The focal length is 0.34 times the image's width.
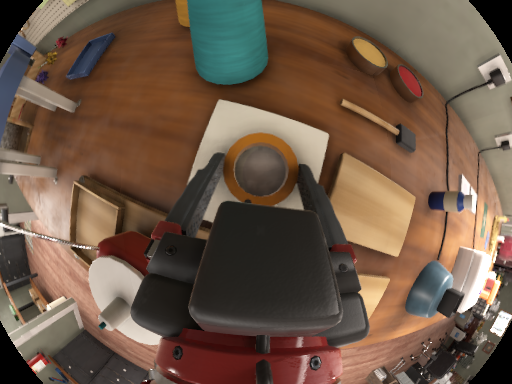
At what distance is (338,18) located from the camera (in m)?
0.201

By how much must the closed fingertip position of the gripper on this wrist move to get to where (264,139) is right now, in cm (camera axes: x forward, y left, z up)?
(-0.7, -0.3, 2.4)

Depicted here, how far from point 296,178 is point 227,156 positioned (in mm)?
68

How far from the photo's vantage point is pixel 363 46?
0.177 metres

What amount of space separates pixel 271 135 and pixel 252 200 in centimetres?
6.5

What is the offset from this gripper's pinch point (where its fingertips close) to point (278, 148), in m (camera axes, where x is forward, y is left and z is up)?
(-0.007, -0.016, 0.016)

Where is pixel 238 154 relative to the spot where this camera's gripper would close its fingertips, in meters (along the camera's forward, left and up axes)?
(-0.005, 0.022, 0.010)

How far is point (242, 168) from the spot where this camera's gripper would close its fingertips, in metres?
0.025

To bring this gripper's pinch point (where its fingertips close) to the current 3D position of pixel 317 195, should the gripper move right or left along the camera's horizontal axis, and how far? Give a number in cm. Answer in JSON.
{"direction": "right", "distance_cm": 3.9}

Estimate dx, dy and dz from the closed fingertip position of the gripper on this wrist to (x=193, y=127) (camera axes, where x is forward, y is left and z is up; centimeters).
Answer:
(2.6, 8.2, 5.4)

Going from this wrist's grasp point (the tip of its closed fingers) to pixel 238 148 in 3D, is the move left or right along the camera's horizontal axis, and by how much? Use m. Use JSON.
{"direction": "left", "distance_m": 0.022}

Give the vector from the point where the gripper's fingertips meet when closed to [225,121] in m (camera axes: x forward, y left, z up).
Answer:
(0.016, 0.040, 0.054)

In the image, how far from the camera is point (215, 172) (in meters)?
0.131

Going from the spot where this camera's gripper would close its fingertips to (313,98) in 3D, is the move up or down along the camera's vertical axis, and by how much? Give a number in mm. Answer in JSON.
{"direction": "up", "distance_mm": 99}

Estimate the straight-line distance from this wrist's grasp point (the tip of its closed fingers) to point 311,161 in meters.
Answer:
0.061

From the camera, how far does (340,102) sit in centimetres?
19.4

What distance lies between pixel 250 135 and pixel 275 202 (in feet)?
0.223

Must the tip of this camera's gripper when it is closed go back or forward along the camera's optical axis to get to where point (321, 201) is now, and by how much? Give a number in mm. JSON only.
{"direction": "back", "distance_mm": 55}

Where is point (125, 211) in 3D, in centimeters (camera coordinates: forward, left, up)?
(17.5, 16.6, -2.5)

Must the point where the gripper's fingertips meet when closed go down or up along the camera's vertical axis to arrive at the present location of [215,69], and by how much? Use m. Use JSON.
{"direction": "up", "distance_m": 0.112}
